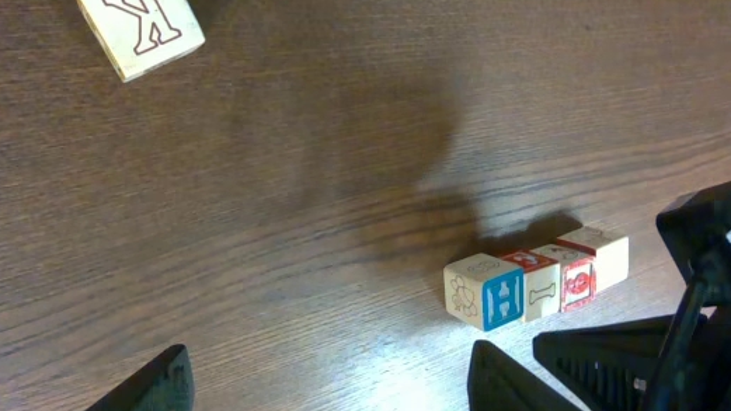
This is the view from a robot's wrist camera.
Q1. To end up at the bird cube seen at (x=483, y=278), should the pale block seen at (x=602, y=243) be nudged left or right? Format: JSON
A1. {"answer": "left"}

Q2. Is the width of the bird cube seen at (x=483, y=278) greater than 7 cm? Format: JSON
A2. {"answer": false}

